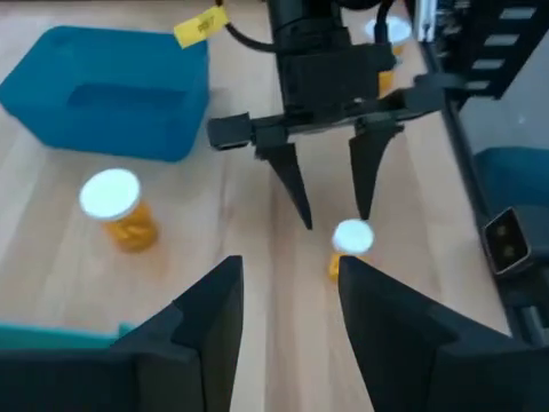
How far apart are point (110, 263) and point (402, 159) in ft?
0.961

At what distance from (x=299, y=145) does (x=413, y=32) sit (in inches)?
10.12

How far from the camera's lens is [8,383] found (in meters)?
0.035

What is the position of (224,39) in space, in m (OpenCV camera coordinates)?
(-0.066, -0.221, 0.489)

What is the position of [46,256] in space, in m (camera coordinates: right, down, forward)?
(-0.200, 0.045, 0.314)

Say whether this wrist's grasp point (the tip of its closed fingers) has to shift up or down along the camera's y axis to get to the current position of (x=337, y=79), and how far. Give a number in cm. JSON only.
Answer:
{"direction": "up", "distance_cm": 10.2}

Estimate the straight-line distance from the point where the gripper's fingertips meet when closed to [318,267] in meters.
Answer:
0.207

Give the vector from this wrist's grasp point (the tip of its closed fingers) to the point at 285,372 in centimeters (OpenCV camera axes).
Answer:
(0.2, 10.0, 15.7)

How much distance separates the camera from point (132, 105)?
418 mm

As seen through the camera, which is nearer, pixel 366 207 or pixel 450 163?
pixel 366 207

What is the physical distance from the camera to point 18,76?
0.351 m

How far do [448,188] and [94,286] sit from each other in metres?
0.331

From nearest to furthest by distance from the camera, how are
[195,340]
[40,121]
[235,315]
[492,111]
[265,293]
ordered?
[195,340], [235,315], [265,293], [40,121], [492,111]

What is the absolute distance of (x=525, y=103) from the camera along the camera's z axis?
1.627 metres

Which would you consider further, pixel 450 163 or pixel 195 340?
pixel 450 163

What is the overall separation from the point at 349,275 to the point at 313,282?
0.700ft

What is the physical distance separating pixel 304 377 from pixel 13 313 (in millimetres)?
237

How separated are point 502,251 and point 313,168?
17.4 centimetres

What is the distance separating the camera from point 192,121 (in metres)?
0.362

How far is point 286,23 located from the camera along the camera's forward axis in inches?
10.67

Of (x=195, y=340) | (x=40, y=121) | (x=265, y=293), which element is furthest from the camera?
(x=40, y=121)

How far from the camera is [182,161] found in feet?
1.226

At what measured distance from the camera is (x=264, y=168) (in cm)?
36.9

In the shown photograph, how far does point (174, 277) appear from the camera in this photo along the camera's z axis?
0.305 meters

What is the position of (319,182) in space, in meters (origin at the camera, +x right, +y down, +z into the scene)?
(0.043, -0.023, 0.361)

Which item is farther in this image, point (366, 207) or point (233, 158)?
point (233, 158)

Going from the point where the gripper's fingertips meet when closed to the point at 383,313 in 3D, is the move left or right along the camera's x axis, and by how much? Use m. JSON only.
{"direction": "right", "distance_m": 0.017}
